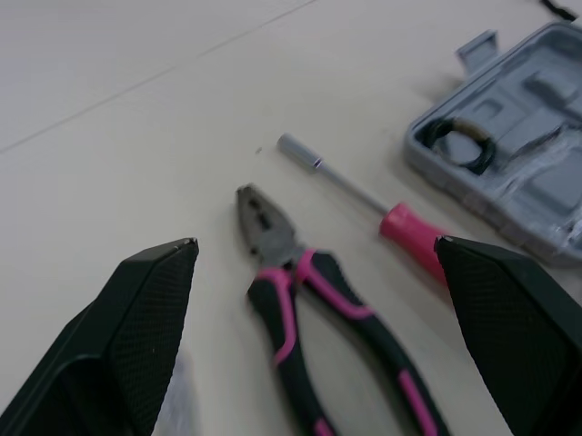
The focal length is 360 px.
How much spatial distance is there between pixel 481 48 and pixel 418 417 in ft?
0.814

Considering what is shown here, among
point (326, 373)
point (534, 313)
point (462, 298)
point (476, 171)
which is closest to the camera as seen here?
point (534, 313)

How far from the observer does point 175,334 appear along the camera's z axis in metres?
0.086

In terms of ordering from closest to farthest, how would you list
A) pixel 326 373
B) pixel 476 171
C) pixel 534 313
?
pixel 534 313
pixel 326 373
pixel 476 171

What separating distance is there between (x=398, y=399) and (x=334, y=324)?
0.043 meters

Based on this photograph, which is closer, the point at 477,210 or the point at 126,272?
the point at 126,272

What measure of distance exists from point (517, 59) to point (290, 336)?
0.278 meters

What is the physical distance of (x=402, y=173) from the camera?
237mm

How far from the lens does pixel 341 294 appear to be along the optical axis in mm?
166

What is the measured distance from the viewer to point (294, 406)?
148 mm

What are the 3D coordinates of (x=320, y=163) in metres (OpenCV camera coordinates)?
(0.020, -0.037, 0.238)

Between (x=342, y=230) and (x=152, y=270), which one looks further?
(x=342, y=230)

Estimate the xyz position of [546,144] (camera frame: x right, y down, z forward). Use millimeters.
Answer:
(172, -49, 234)

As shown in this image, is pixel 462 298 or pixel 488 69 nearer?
pixel 462 298

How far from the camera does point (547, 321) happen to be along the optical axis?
5.8 centimetres

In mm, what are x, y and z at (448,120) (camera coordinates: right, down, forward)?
(103, -64, 230)

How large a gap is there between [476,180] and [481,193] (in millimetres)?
11

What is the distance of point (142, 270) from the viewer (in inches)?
2.77

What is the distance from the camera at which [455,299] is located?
0.300 ft

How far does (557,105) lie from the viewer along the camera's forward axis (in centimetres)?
24.7

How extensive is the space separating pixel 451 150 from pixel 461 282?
163mm

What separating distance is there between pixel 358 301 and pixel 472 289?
8.6cm

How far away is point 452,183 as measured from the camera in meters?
0.210
